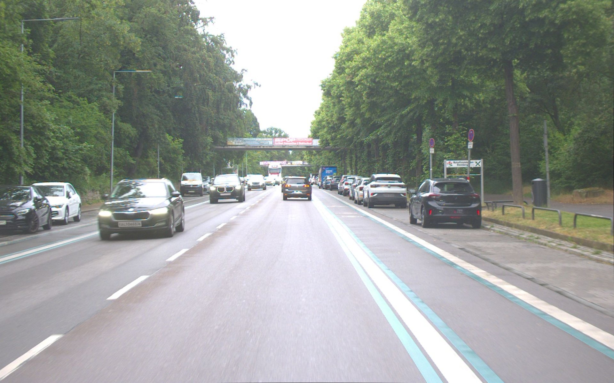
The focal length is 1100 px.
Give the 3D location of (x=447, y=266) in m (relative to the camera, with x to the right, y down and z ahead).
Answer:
(2.43, 1.33, 18.69)

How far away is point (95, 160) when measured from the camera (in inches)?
2404

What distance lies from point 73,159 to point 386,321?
43.2m

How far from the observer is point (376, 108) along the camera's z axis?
67643 mm

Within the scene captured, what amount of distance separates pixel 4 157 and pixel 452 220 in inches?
826

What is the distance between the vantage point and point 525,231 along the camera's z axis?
1124 inches

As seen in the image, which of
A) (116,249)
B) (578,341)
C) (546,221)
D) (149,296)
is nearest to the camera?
(578,341)

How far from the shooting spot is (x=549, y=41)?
32925 mm

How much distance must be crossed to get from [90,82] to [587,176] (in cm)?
2936

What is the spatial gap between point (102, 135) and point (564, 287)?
4488 centimetres

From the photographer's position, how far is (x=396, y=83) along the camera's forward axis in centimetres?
5666

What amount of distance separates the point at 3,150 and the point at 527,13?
2300cm

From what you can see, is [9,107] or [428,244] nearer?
[428,244]

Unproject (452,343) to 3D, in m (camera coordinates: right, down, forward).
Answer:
(1.37, 1.44, 10.19)

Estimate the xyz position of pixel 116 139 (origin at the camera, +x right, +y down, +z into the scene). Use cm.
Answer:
(-1129, -289, 6583)

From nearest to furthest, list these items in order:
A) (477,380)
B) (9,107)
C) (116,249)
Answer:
(477,380)
(116,249)
(9,107)

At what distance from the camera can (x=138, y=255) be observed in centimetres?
2075

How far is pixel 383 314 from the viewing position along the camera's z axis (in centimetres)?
1227

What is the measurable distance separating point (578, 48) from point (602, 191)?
46.9 ft

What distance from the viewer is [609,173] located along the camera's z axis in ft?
155

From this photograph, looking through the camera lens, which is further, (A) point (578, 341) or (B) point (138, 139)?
(B) point (138, 139)

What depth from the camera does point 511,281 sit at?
16119 mm
